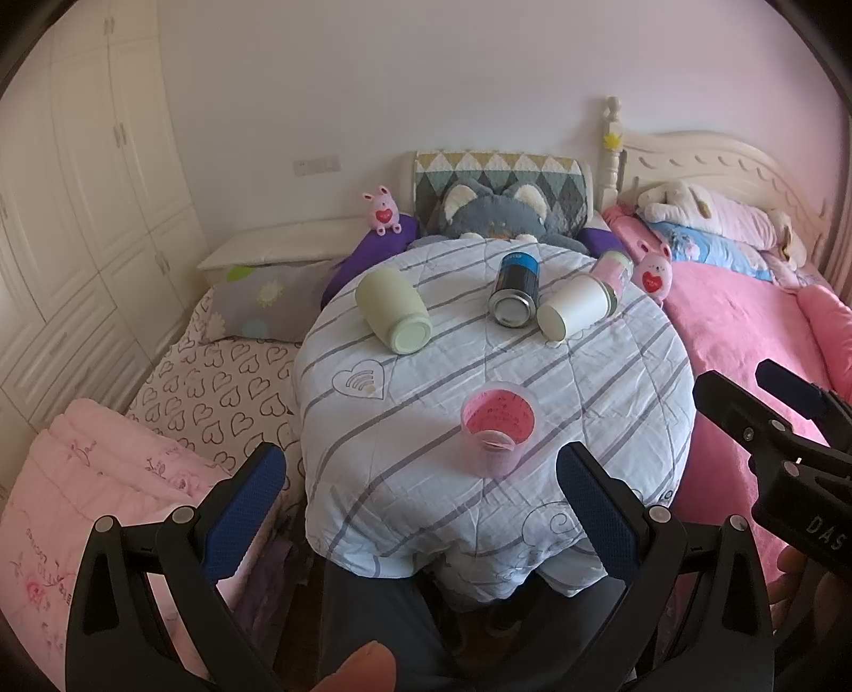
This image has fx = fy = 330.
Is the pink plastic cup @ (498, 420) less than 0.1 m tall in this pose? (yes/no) Yes
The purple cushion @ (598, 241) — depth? 0.924 m
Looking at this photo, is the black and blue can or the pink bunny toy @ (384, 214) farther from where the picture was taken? The pink bunny toy
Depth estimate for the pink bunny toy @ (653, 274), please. 0.635 m
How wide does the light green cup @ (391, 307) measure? 0.073 m
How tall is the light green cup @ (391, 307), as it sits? 0.069 m
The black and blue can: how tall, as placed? 0.057 m
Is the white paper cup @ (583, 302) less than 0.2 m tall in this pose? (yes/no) Yes
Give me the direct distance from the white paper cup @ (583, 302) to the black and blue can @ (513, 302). 0.094 m
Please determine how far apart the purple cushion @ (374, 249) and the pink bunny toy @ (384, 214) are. 0.157 m
